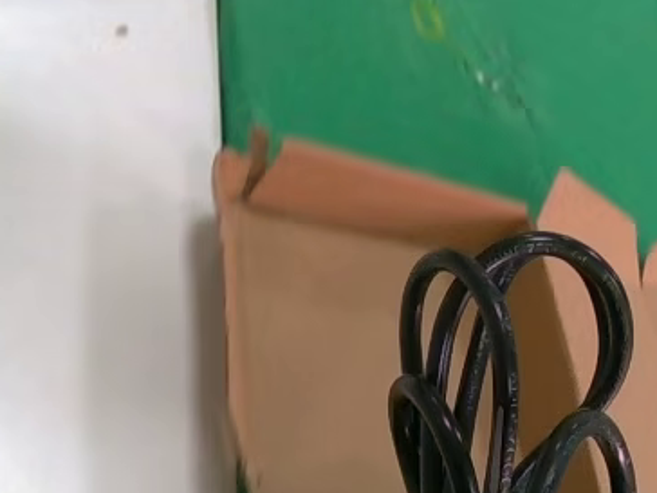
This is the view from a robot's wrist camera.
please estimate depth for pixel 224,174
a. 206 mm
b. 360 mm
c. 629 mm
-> b.
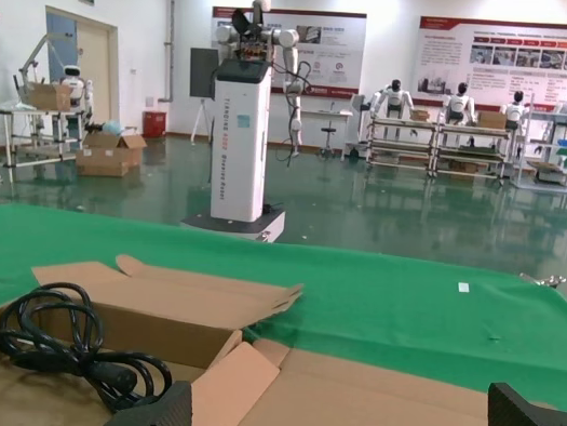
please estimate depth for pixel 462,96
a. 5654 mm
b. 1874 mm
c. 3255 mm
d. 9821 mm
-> a.
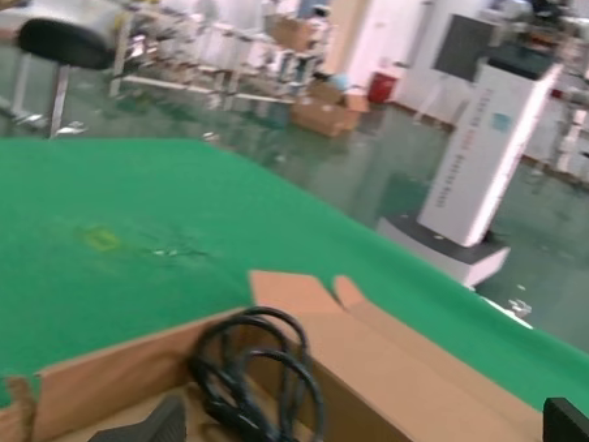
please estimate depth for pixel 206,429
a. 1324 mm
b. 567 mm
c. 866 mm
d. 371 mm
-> d.
